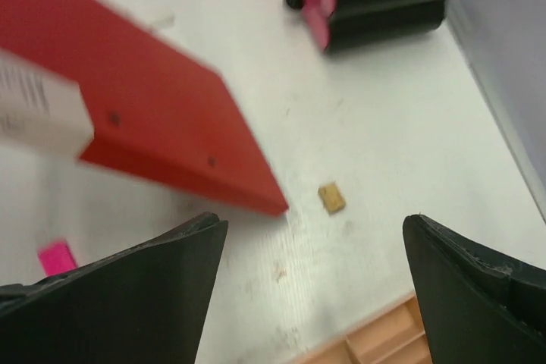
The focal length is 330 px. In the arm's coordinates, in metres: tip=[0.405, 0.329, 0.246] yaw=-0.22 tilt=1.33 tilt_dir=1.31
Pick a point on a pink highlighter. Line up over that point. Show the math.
Pink highlighter: at (57, 259)
Spot straight below the gripper: (288, 290)
Error right in the picture ≈ -0.233 m
Error up in the picture ≈ 0.024 m
Picture right, in the arm's axes = (cos(yaw), sin(yaw)) = (cos(-0.22), sin(-0.22)) = (0.976, -0.218)
Picture up, in the arm's axes = (-sin(yaw), cos(yaw)) = (0.218, 0.976)
Move = error right * picture right + error up * picture up = -0.233 * (0.976, -0.218) + 0.024 * (0.218, 0.976) = (-0.222, 0.074) m
Goal = tip + move = (0.405, 0.329) + (-0.222, 0.074) = (0.183, 0.403) m
Length of the move = sqrt((-0.222)^2 + 0.074^2) = 0.234 m
Already lined up (within 0.02 m)? 0.234 >= 0.02, so no
